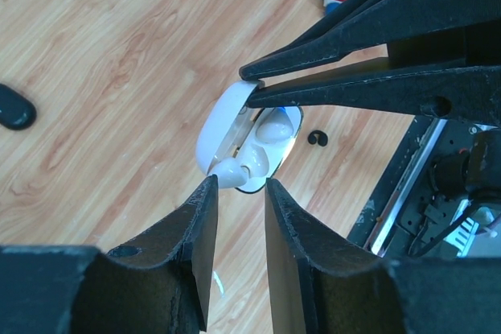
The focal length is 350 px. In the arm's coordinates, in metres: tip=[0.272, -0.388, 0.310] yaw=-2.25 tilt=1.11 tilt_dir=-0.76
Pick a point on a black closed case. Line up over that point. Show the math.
Black closed case: at (6, 105)
Going straight down, the gripper lands at: (237, 186)
Error right in the image ≈ -0.227 m
Error up in the image ≈ 0.107 m
Image right, in the arm's axes = (cos(yaw), sin(yaw)) = (cos(-2.25), sin(-2.25)) = (-0.628, -0.778)
Image up, in the arm's axes = (-sin(yaw), cos(yaw)) = (0.778, -0.628)
Move = error right × image right + error up × image up = -0.227 × (-0.628, -0.778) + 0.107 × (0.778, -0.628) = (0.226, 0.109) m
Target = tip + move = (0.272, -0.388) + (0.226, 0.109) = (0.498, -0.279) m
Distance to move = √(0.226² + 0.109²) = 0.251 m
Lined up before the move (within 0.02 m)? 0.251 ≥ 0.02, so no
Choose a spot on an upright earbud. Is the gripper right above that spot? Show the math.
Upright earbud: at (231, 167)
Going straight down, the gripper lands at: (237, 186)
Error right in the image ≈ -0.003 m
Error up in the image ≈ 0.007 m
Image right, in the arm's axes = (cos(yaw), sin(yaw)) = (cos(-2.25), sin(-2.25)) = (-0.628, -0.778)
Image up, in the arm's axes = (-sin(yaw), cos(yaw)) = (0.778, -0.628)
Move = error right × image right + error up × image up = -0.003 × (-0.628, -0.778) + 0.007 × (0.778, -0.628) = (0.007, -0.002) m
Target = tip + move = (0.272, -0.388) + (0.007, -0.002) = (0.279, -0.390) m
Distance to move = √(0.007² + (-0.002)²) = 0.007 m
Lined up (within 0.02 m)? 0.007 < 0.02, so yes
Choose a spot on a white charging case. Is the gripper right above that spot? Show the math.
White charging case: at (219, 120)
Going straight down, the gripper lands at: (237, 186)
Error right in the image ≈ -0.010 m
Error up in the image ≈ 0.029 m
Image right, in the arm's axes = (cos(yaw), sin(yaw)) = (cos(-2.25), sin(-2.25)) = (-0.628, -0.778)
Image up, in the arm's axes = (-sin(yaw), cos(yaw)) = (0.778, -0.628)
Move = error right × image right + error up × image up = -0.010 × (-0.628, -0.778) + 0.029 × (0.778, -0.628) = (0.029, -0.010) m
Target = tip + move = (0.272, -0.388) + (0.029, -0.010) = (0.301, -0.398) m
Distance to move = √(0.029² + (-0.010)²) = 0.031 m
Lined up (within 0.02 m)? 0.031 ≥ 0.02, so no
